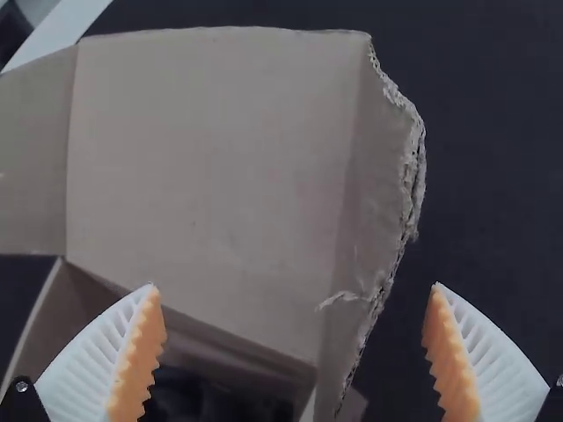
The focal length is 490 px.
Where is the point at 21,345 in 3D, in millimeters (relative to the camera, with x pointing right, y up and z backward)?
(-155, -73, -232)

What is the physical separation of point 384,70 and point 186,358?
27.6 cm

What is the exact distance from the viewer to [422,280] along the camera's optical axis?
0.283 m

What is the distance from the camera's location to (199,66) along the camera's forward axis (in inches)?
7.41

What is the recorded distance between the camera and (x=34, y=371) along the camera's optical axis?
240mm

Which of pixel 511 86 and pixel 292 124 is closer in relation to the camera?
pixel 292 124

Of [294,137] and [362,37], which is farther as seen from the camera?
[294,137]

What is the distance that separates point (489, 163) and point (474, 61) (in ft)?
0.366

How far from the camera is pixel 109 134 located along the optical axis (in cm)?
21.8

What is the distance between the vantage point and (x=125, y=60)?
205 mm

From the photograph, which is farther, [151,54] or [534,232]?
[534,232]

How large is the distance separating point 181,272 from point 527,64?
32.2 cm

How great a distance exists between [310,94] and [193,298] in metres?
0.104

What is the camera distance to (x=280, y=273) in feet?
0.622

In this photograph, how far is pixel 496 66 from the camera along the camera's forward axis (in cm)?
35.2

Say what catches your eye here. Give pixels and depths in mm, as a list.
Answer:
- lid (230, 177): 192 mm

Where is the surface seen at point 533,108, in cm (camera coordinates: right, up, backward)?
(18.9, 8.7, -31.9)

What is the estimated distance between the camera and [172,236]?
0.212 m
